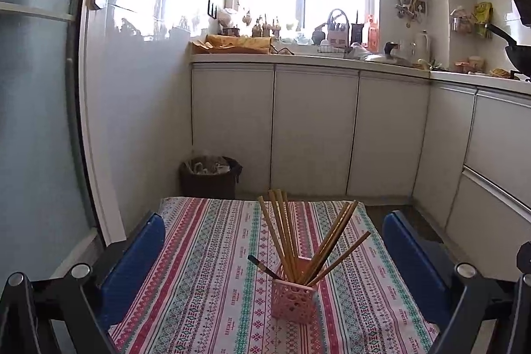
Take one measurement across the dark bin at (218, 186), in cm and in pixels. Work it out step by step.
Physical span ≈ 25.3 cm
Edges: (179, 177), (238, 177)
Apparent span = 238 - 179 = 59 px
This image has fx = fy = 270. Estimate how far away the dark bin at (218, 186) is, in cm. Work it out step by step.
Distance from the camera = focal length * physical span / apparent span = 270 * 25.3 / 59 = 115.8 cm
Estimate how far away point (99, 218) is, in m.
0.377
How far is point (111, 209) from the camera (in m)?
0.426
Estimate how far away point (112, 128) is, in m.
0.589
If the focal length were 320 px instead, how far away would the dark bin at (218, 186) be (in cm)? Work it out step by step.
Distance from the camera = focal length * physical span / apparent span = 320 * 25.3 / 59 = 137.2 cm
